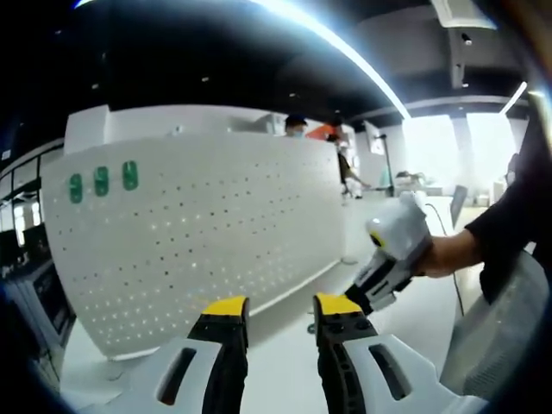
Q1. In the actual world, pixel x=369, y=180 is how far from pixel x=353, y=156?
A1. 0.83 m

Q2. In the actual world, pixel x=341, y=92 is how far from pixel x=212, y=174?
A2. 3.81 m

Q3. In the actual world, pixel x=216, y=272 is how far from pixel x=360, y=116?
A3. 5.21 m

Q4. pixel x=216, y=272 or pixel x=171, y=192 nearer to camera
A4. Pixel x=171, y=192

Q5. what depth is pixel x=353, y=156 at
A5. 4.52 m

